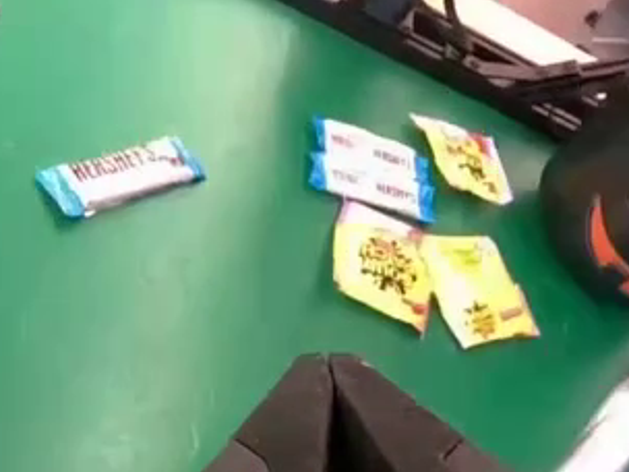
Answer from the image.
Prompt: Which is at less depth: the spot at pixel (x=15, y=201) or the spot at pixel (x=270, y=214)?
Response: the spot at pixel (x=15, y=201)

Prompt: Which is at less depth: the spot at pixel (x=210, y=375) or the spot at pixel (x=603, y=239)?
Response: the spot at pixel (x=210, y=375)

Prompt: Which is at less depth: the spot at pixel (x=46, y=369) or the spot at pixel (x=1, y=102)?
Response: the spot at pixel (x=46, y=369)

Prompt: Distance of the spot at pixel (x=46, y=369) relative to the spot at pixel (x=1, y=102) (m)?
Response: 0.162 metres

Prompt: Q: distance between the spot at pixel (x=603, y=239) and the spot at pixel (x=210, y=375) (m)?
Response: 0.287 metres

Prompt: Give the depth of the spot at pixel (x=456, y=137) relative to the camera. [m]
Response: 0.522 metres

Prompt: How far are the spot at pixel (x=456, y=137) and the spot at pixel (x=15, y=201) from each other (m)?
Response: 0.325 metres

